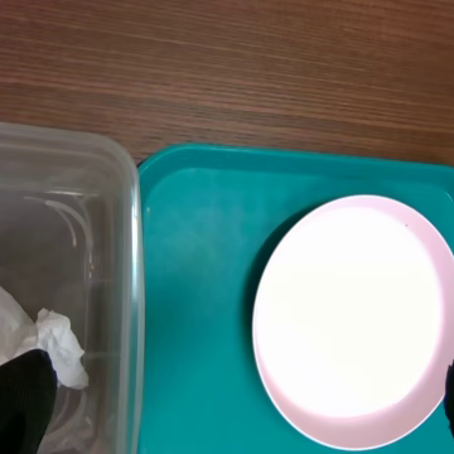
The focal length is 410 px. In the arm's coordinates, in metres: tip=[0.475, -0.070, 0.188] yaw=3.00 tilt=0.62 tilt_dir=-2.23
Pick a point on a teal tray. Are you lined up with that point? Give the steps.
Teal tray: at (227, 196)
Going straight down, the gripper lands at: (153, 297)
Offset right in the picture ~ 0.049 m
Offset up in the picture ~ 0.072 m
Picture right, in the arm's axes = (cos(yaw), sin(yaw)) = (cos(3.00), sin(3.00)) = (-0.990, 0.141)
Picture up, in the arm's axes = (-sin(yaw), cos(yaw)) = (-0.141, -0.990)
Move = offset right * picture right + offset up * picture up = 0.049 * (-0.990, 0.141) + 0.072 * (-0.141, -0.990) = (-0.059, -0.064) m
Target = tip + move = (0.475, -0.070) + (-0.059, -0.064) = (0.416, -0.134) m
Distance to move = sqrt((-0.059)**2 + (-0.064)**2) = 0.087 m
Lined up (within 0.02 m)? 0.087 >= 0.02, so no
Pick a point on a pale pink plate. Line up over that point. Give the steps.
Pale pink plate: at (361, 303)
Going straight down, the gripper lands at: (153, 297)
Offset right in the picture ~ 0.161 m
Offset up in the picture ~ -0.006 m
Picture right, in the arm's axes = (cos(yaw), sin(yaw)) = (cos(3.00), sin(3.00)) = (-0.990, 0.141)
Picture up, in the arm's axes = (-sin(yaw), cos(yaw)) = (-0.141, -0.990)
Move = offset right * picture right + offset up * picture up = 0.161 * (-0.990, 0.141) + (-0.006) * (-0.141, -0.990) = (-0.159, 0.029) m
Target = tip + move = (0.475, -0.070) + (-0.159, 0.029) = (0.316, -0.041) m
Distance to move = sqrt((-0.159)**2 + 0.029**2) = 0.162 m
Lined up before moving (within 0.02 m)? 0.162 >= 0.02, so no
